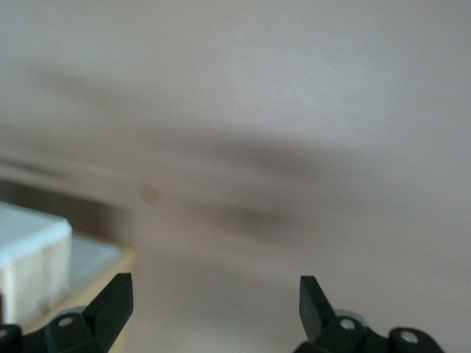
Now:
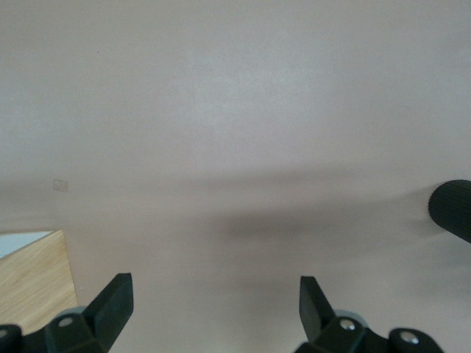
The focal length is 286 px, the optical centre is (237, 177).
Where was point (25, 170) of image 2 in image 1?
[110, 161]
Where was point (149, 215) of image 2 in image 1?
[261, 272]
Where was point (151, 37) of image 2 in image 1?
[363, 23]
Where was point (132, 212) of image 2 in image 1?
[237, 261]
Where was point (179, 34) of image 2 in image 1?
[411, 32]
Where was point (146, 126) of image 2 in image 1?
[302, 155]
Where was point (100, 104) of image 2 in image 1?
[246, 102]
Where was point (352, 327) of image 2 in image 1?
on the gripper
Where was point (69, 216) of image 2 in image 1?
[150, 238]
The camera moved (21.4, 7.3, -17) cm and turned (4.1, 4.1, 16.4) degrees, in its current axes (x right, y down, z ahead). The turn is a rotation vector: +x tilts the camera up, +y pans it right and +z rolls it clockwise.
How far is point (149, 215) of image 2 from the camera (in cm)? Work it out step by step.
Match in image 1: (261, 272)
Lens distortion: small
Without the rotation = (261, 272) rotated by (-4.1, -4.1, -16.4) degrees = (270, 286)
Shift in x = 270 - 149 = 121 px
Pixels from centre = 270 - 237 = 33 px
Depth = (focal length × move right - pixels from centre × move ahead) / shift = (286 × 21.4 - 33 × (-17)) / 121 = (6120.4 - (-561)) / 121 = 6681.4 / 121 = 55.2 cm
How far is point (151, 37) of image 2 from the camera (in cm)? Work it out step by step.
Match in image 1: (363, 23)
Lens distortion: small
Without the rotation = (363, 23) rotated by (-4.1, -4.1, -16.4) degrees = (293, 27)
Shift in x = 293 - 151 = 142 px
Pixels from centre = 293 - 237 = 56 px
Depth = (focal length × move right - pixels from centre × move ahead) / shift = (286 × 21.4 - 56 × (-17)) / 142 = (6120.4 - (-952)) / 142 = 7072.4 / 142 = 49.8 cm
